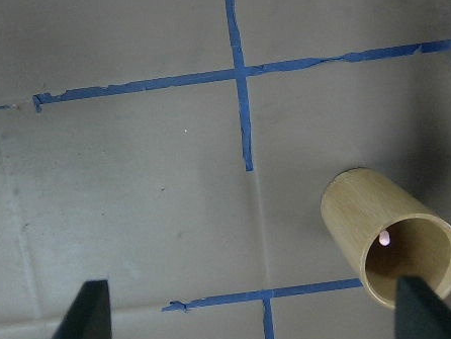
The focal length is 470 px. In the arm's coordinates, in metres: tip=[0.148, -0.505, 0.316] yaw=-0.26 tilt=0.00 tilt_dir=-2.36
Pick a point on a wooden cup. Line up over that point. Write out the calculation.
Wooden cup: pixel (362, 204)
Where the gripper would land: (229, 146)
Offset right in the picture ~ 0.112 m
Offset up in the picture ~ -0.041 m
Picture right, in the arm's axes = (cos(yaw), sin(yaw)) = (cos(-0.26), sin(-0.26)) = (0.966, -0.257)
Picture up, in the arm's axes = (-sin(yaw), cos(yaw)) = (0.257, 0.966)
Move = offset right * picture right + offset up * picture up = 0.112 * (0.966, -0.257) + (-0.041) * (0.257, 0.966) = (0.098, -0.068) m
New position = tip + move = (0.148, -0.505) + (0.098, -0.068) = (0.246, -0.573) m
Length of the move = sqrt(0.098**2 + (-0.068)**2) = 0.119 m
Lined up before moving (within 0.02 m)? 0.119 >= 0.02, so no
